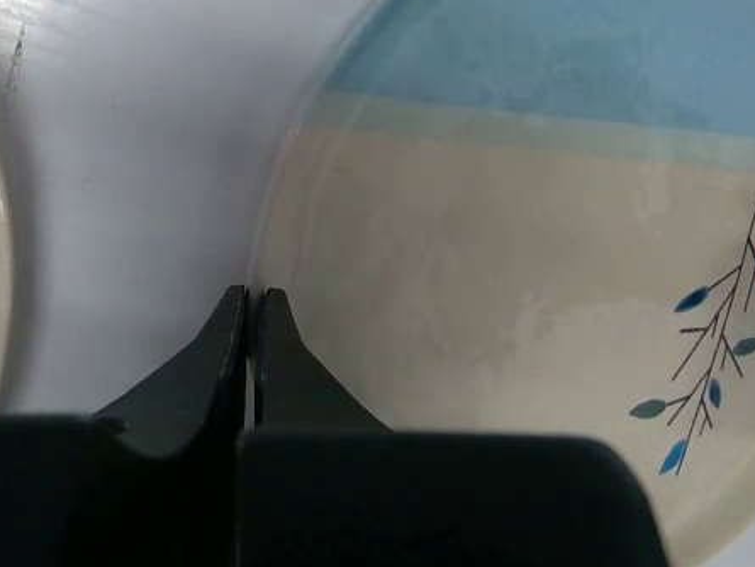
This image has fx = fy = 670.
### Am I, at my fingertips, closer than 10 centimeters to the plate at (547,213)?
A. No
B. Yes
B

